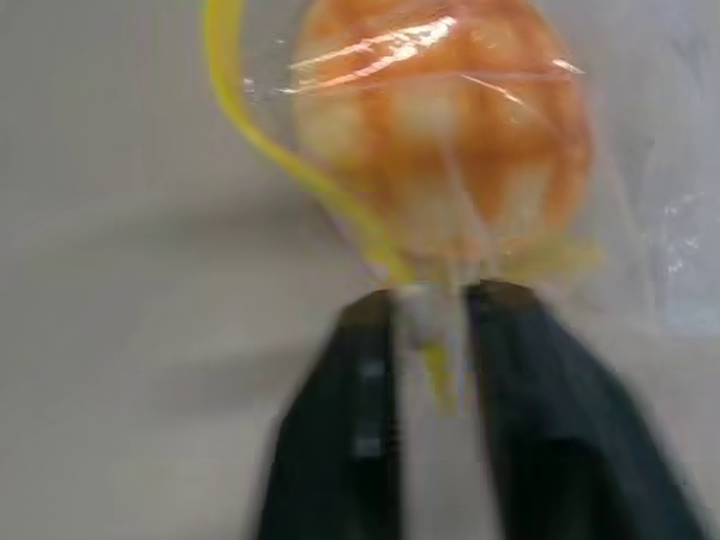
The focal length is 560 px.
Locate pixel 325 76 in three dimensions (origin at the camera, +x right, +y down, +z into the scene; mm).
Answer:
(-7, -41, 119)

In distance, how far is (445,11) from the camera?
0.120 meters

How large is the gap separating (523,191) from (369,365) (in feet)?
0.205

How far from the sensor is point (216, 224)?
0.142 metres

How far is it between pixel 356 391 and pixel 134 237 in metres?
0.091

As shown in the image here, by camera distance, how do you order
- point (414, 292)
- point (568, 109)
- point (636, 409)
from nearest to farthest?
1. point (636, 409)
2. point (414, 292)
3. point (568, 109)

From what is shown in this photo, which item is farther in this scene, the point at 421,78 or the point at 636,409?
the point at 421,78

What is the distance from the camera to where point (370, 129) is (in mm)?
115

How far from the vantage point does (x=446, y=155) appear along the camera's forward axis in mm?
114

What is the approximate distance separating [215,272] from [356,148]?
51 millimetres

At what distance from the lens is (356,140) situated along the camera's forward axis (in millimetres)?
115

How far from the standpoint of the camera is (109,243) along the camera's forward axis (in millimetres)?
140

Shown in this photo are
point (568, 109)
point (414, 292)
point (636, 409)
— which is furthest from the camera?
point (568, 109)

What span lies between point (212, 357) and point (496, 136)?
84mm

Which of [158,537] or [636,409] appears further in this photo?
[158,537]

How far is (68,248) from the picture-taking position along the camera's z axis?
13.8cm

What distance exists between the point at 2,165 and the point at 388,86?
0.098 metres

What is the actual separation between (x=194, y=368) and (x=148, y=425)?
0.016 meters

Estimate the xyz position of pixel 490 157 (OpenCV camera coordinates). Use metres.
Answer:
(0.027, -0.024, 0.116)

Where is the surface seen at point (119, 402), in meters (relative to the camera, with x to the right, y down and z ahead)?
(-0.056, 0.031, 0.133)

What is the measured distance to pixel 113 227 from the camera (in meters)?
0.141

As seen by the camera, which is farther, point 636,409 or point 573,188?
point 573,188

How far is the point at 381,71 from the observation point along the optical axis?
4.56 inches
